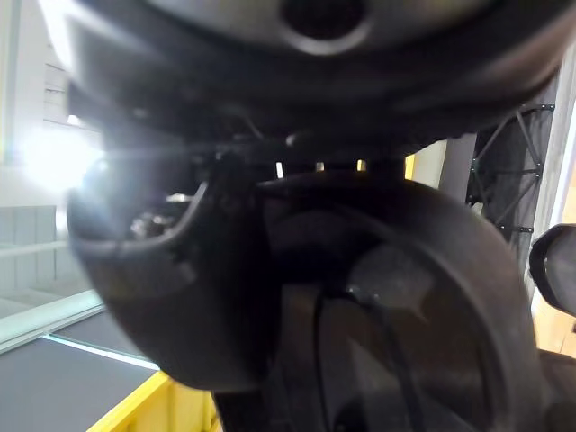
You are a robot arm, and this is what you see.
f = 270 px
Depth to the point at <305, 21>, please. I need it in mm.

41 mm.

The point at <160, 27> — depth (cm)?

4.2 cm.

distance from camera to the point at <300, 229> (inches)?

2.5 in.

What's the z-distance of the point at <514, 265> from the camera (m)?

0.061 m.

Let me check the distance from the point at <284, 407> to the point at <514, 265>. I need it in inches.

2.5 in.

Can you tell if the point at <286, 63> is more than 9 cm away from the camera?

No.

